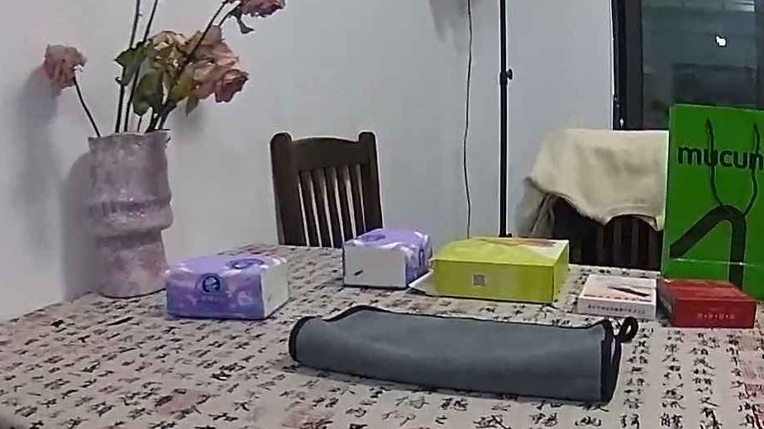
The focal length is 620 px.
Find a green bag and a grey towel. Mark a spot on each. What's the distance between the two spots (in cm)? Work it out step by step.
Green bag: at (726, 196), depth ≈ 78.7 cm
Grey towel: at (367, 341), depth ≈ 55.3 cm
Difference in the image plane ≈ 49.9 cm
Depth difference = 78.7 − 55.3 = 23.4 cm
Straight-line distance = √(difference in the image plane² + depth difference²) = √(49.9² + 23.4²) = 55.1 cm
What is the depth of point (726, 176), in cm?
78.0
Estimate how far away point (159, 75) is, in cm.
76.5
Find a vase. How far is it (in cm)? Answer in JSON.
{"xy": [129, 203], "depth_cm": 79.3}
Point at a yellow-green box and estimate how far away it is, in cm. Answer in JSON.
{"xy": [514, 270], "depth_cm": 79.2}
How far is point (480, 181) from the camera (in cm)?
218.9
